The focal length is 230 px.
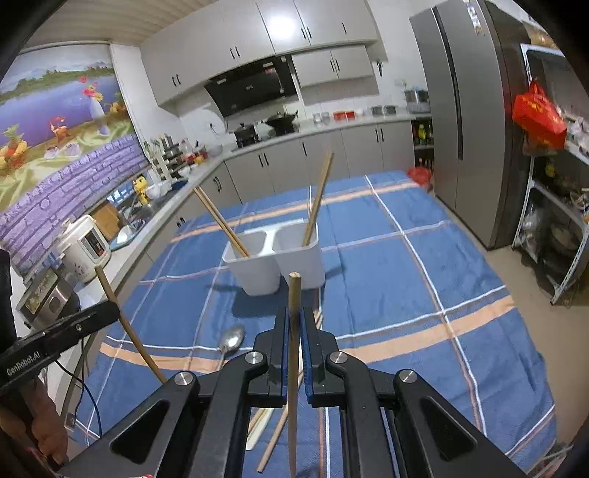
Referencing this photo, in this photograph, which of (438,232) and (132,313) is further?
(132,313)

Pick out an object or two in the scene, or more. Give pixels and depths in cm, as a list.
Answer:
- metal spoon [231, 340]: 33.1 cm
- white two-compartment holder [276, 261]: 33.7 cm

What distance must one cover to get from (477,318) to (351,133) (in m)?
2.120

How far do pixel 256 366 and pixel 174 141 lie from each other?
9.116 feet

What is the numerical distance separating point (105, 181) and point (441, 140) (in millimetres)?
2629

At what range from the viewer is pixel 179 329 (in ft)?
1.240

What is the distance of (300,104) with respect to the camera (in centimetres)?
217.3

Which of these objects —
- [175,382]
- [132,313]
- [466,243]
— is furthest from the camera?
[132,313]

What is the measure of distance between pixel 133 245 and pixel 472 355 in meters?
1.245

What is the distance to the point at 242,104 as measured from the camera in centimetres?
207.9

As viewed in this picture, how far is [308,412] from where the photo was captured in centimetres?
22.1

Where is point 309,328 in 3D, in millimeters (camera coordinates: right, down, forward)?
(9, 35, 103)

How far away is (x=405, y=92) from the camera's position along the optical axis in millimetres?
1728

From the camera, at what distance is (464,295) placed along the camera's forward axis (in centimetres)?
26.6

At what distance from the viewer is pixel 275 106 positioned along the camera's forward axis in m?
2.189

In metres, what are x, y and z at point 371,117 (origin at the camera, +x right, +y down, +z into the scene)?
(0.855, -1.443, 1.960)

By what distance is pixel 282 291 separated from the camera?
0.390 m

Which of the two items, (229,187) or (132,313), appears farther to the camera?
(229,187)
